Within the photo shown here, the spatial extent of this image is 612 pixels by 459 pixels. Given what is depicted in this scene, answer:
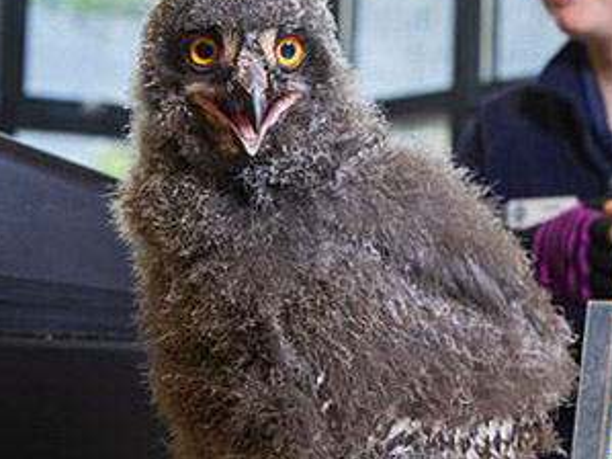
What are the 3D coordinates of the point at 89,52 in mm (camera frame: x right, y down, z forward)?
(-905, -739, 5975)

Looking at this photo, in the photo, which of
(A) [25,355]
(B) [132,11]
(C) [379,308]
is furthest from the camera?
(B) [132,11]

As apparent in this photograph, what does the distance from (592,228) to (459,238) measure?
1.95ft

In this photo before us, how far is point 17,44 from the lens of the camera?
18.8 feet

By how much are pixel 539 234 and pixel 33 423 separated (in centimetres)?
55

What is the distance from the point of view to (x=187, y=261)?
752mm

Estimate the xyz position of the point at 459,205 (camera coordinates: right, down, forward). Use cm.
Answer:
(8, -1, 77)

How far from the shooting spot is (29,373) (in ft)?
3.58

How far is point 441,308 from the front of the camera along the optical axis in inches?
29.3

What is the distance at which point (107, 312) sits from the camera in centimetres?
119

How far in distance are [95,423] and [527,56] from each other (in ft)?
12.3

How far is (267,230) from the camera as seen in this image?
73cm

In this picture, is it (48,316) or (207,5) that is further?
(48,316)

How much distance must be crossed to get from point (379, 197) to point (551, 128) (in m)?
1.05

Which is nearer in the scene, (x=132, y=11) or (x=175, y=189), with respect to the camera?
(x=175, y=189)

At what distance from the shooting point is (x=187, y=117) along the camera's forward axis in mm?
752

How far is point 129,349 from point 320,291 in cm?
45

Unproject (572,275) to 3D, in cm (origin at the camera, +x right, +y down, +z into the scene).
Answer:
(25, 4, 134)

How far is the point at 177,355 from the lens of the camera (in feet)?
2.50

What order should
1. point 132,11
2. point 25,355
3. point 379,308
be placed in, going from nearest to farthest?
point 379,308, point 25,355, point 132,11

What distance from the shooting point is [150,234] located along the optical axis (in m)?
0.77

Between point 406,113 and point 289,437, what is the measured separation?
14.5 feet
